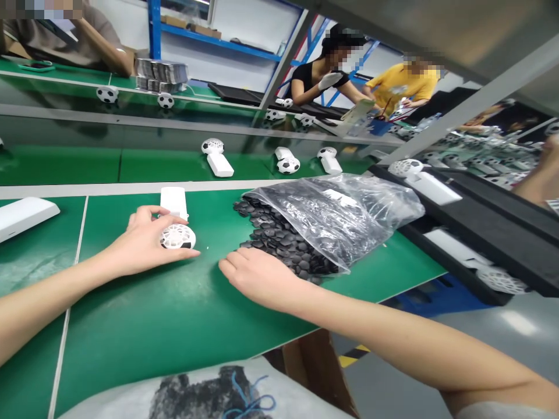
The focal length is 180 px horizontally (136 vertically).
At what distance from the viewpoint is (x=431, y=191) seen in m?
0.564

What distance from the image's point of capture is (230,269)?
0.228 m

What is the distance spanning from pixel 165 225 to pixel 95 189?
0.209 metres

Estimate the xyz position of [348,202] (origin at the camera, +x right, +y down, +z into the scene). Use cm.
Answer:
(14.2, -2.2, 46.7)

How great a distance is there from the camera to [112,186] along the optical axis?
0.278 m

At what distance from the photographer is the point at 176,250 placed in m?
0.206

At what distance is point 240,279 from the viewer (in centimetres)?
21.3

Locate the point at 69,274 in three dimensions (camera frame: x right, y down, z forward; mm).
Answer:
(-197, 86, 123)

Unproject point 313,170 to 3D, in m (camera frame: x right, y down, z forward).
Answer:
(0.119, -0.198, 0.772)

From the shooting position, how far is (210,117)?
1.039 metres

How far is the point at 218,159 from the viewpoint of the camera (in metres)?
0.454

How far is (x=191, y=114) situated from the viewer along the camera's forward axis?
3.189 feet

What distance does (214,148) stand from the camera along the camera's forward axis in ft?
1.536

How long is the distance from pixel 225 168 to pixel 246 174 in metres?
0.981

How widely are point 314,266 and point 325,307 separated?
0.127 m
